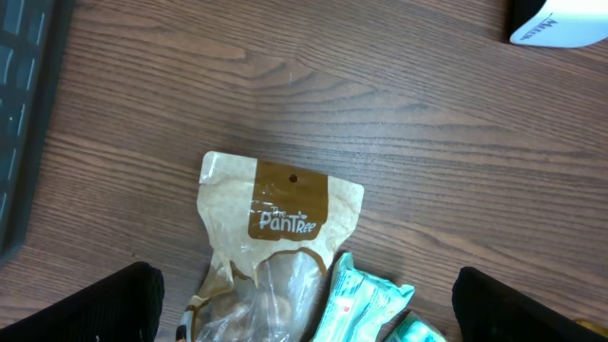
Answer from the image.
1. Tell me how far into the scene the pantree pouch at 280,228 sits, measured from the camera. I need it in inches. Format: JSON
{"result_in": 9.9}
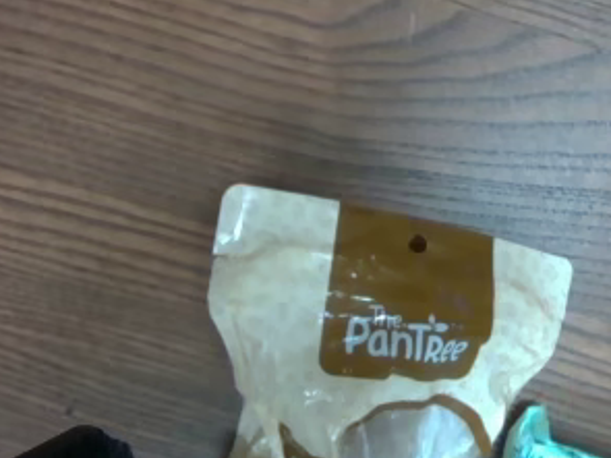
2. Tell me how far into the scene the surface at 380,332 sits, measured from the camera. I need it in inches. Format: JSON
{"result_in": 9.8}
